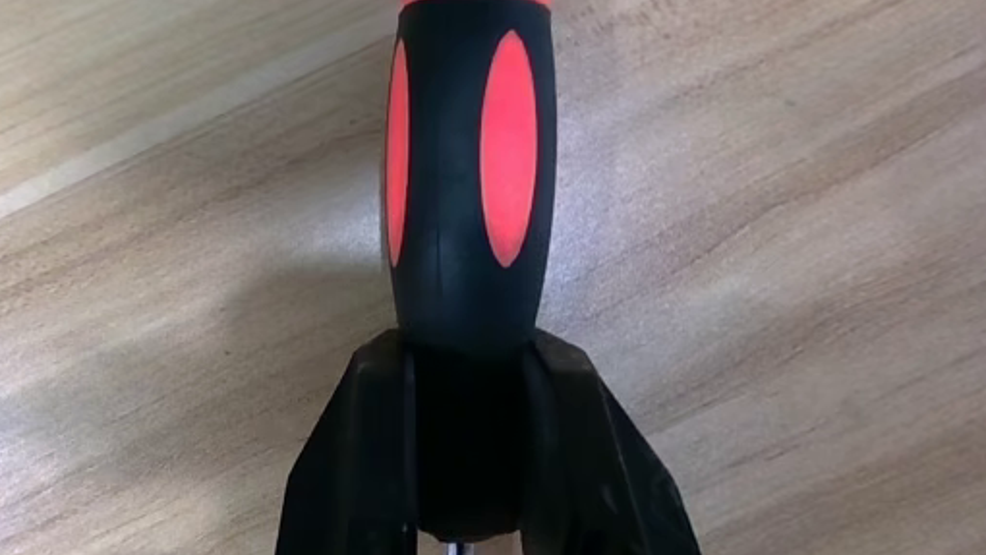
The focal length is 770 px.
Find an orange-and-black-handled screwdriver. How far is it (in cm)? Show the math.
Position in the image: (474, 118)
Endpoints: (388, 145), (554, 151)
Size in the image = √((554 - 388)² + (151 - 145)²) = 166 px
Actual size ≈ 2.3 cm
Depth = focal length × actual size / size in the image = 770 × 2.3 / 166 = 10.7 cm
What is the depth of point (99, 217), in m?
0.12
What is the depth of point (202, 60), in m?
0.12
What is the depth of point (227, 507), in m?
0.12
